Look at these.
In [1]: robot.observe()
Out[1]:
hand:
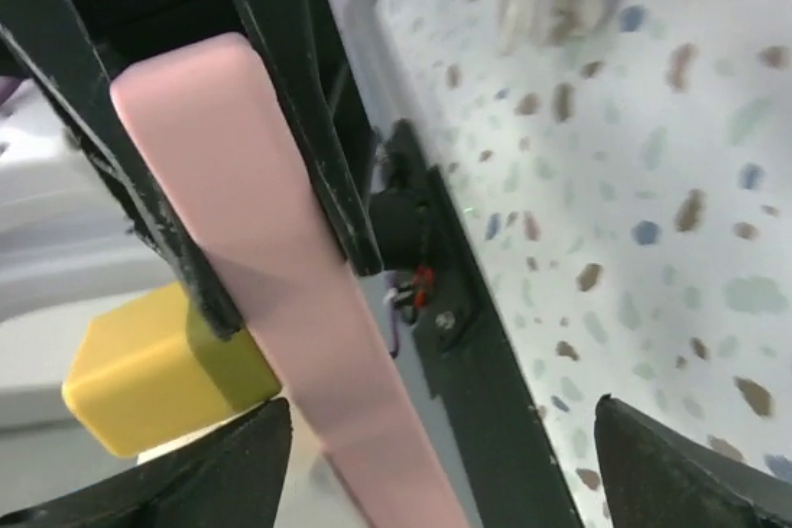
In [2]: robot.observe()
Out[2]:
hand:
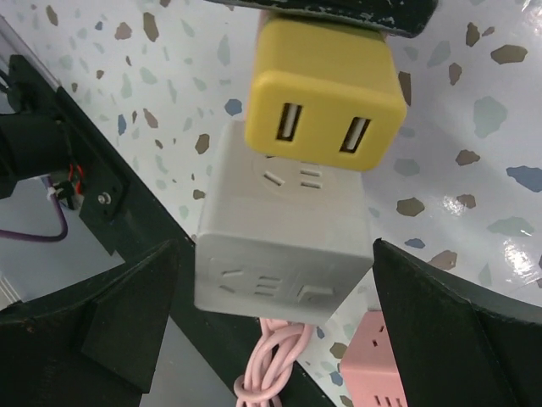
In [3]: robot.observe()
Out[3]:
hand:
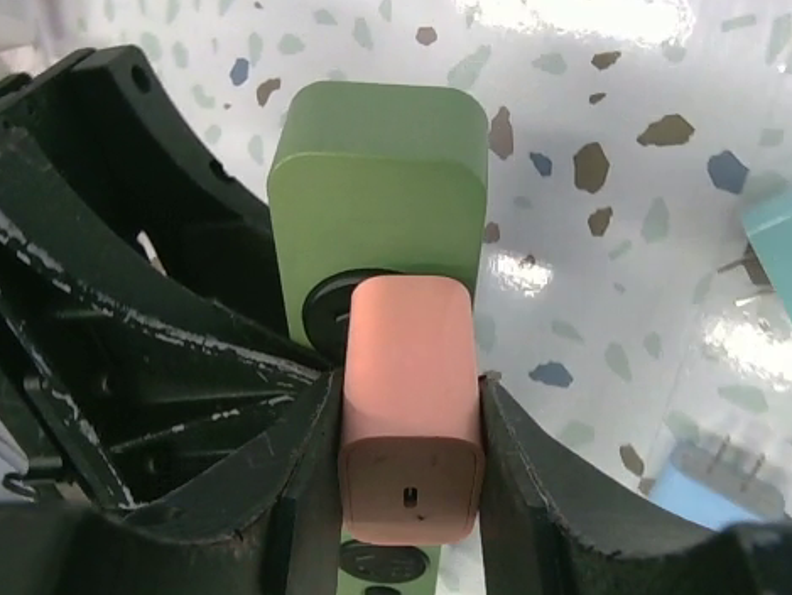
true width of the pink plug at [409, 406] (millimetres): 25
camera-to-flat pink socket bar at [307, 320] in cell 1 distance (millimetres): 130
